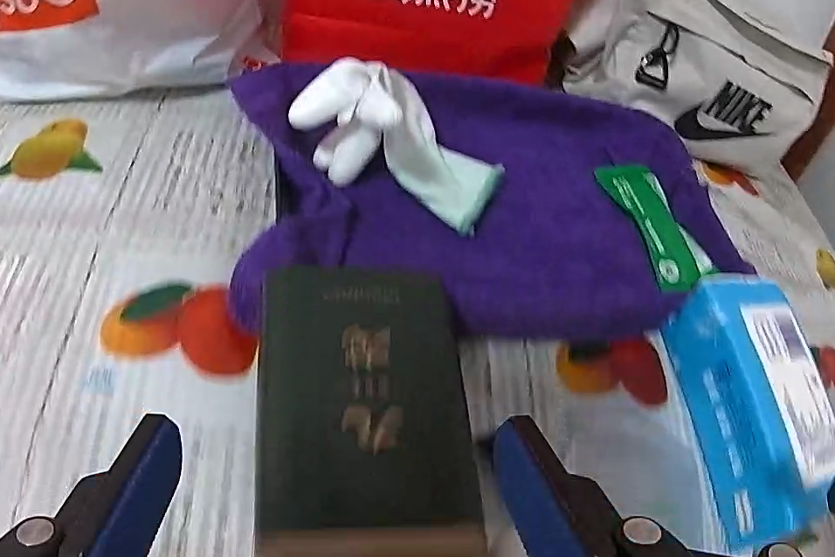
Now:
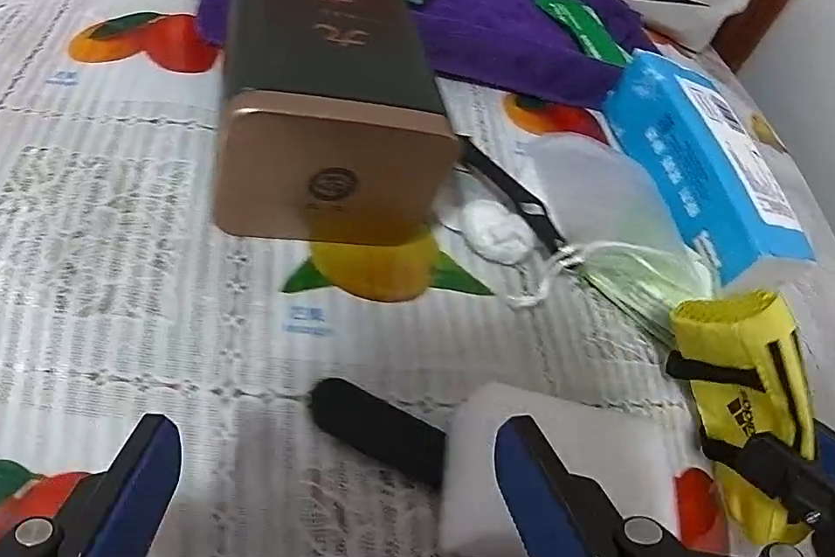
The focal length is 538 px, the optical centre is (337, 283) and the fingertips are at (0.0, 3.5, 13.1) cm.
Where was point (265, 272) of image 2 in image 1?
out of view
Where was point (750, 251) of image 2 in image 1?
[782, 523]
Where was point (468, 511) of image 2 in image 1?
out of view
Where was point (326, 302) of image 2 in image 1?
out of view
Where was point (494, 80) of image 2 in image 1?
[549, 331]
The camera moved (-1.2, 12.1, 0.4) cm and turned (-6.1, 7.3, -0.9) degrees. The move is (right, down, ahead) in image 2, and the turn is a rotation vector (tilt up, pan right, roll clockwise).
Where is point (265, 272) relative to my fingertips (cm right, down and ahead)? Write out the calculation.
Same point in image 1: out of view, so can't triangulate
Depth by eye ≈ 19.7 cm
Right of the camera = (x - centre x) * depth / focal length = (265 - 337) * 19.7 / 538 = -2.6 cm
Down from the camera = (y - centre y) * depth / focal length = (272 - 283) * 19.7 / 538 = -0.4 cm
From the fingertips = (right, down, depth) - fingertips = (-2.6, -0.4, 19.7) - (0.0, 3.5, 13.1) = (-2.6, -3.9, 6.6) cm
Would the fingertips close on that exact spot? no
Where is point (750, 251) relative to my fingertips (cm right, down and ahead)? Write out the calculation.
Same point in image 1: (782, 523)
Lens distortion: too large to triangulate
Depth by eye ≈ 21.6 cm
Right of the camera ≈ 21.3 cm
Down from the camera ≈ -1.7 cm
From the fingertips = (right, down, depth) - fingertips = (21.3, -1.7, 21.6) - (0.0, 3.5, 13.1) = (21.3, -5.2, 8.5) cm
Would the fingertips close on that exact spot? no
